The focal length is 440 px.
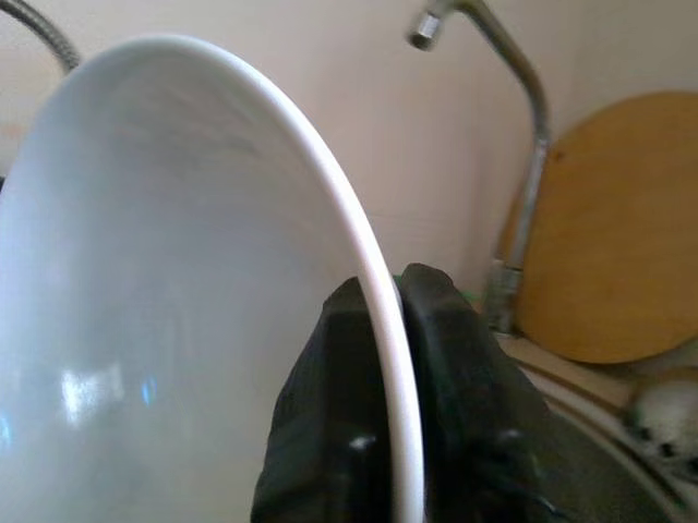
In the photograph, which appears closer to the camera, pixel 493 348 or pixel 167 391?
pixel 493 348

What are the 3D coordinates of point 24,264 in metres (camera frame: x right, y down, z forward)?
(-0.103, 0.002, 0.140)

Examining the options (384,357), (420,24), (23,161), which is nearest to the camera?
(384,357)

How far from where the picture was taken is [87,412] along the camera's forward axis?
5.44 inches

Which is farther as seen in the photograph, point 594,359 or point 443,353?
point 594,359

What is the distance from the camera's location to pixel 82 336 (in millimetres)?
141

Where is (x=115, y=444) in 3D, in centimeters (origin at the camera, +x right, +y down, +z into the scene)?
(-7.3, 5.8, 13.7)

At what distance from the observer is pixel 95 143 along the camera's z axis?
4.70 inches

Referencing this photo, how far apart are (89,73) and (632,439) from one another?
399 millimetres

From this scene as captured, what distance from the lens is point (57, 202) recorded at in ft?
0.435

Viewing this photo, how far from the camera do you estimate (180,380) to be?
13.6 cm

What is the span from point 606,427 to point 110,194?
1.261 feet

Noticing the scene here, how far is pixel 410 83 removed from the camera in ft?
1.772

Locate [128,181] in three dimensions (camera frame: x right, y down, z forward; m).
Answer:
(-0.062, -0.021, 0.124)

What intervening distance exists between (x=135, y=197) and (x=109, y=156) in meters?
0.013

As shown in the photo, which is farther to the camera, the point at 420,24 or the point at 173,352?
the point at 420,24

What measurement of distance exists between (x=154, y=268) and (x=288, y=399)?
0.288 feet

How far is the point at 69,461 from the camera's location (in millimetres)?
134

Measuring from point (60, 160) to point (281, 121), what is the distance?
0.093 metres

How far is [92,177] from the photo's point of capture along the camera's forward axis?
0.127 m

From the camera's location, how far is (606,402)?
383 millimetres

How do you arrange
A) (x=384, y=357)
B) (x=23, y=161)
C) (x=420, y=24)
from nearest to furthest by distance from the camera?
(x=384, y=357)
(x=23, y=161)
(x=420, y=24)

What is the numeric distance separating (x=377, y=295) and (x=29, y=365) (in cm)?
13.2
